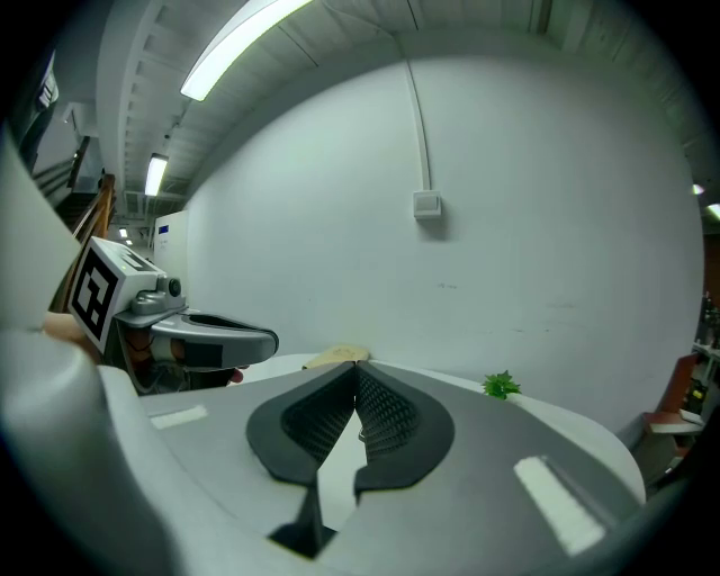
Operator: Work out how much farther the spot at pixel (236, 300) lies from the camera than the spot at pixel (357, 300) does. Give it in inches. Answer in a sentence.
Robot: The depth of the spot at pixel (236, 300) minus the depth of the spot at pixel (357, 300) comes out to 16.9 in.
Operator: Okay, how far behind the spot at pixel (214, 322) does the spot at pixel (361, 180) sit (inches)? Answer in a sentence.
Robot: The spot at pixel (361, 180) is more remote from the camera than the spot at pixel (214, 322) by 18.5 in.
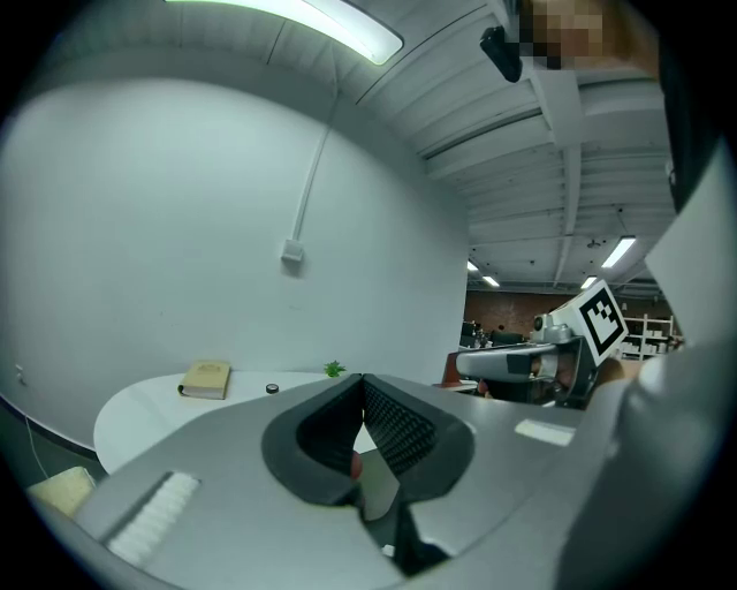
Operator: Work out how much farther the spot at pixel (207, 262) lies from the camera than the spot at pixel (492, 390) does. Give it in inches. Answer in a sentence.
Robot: The depth of the spot at pixel (207, 262) minus the depth of the spot at pixel (492, 390) comes out to 15.4 in.
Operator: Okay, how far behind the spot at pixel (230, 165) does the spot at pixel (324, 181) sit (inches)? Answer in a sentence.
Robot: The spot at pixel (324, 181) is more remote from the camera than the spot at pixel (230, 165) by 10.9 in.
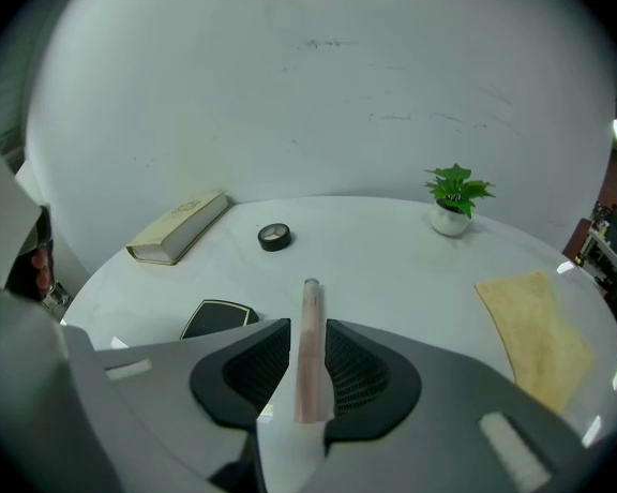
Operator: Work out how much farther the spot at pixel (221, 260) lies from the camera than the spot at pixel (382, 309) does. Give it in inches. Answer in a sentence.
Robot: The depth of the spot at pixel (221, 260) minus the depth of the spot at pixel (382, 309) comes out to 3.4 in.
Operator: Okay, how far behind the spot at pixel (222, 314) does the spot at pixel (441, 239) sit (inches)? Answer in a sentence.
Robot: The spot at pixel (441, 239) is more remote from the camera than the spot at pixel (222, 314) by 2.7 in.
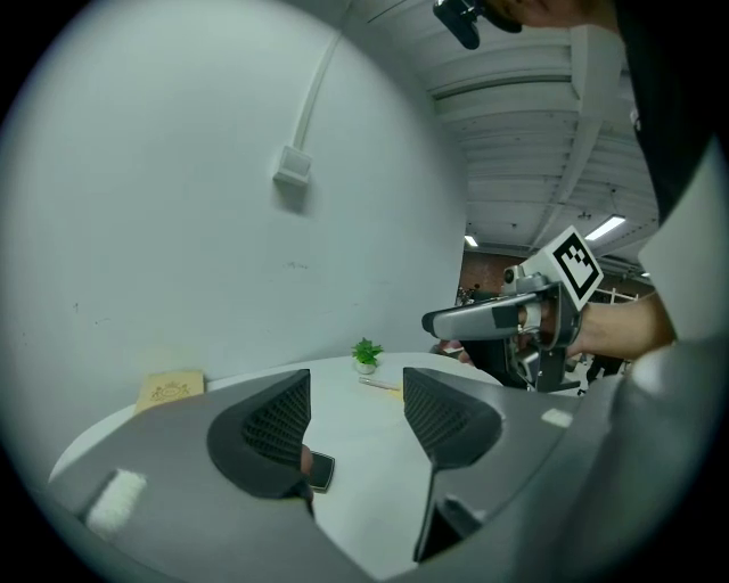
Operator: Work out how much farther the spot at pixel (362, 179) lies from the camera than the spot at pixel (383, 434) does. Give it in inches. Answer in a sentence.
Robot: The depth of the spot at pixel (362, 179) minus the depth of the spot at pixel (383, 434) comes out to 11.1 in.
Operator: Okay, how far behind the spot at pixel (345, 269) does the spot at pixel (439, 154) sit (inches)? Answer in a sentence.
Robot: The spot at pixel (439, 154) is more remote from the camera than the spot at pixel (345, 269) by 16.2 in.
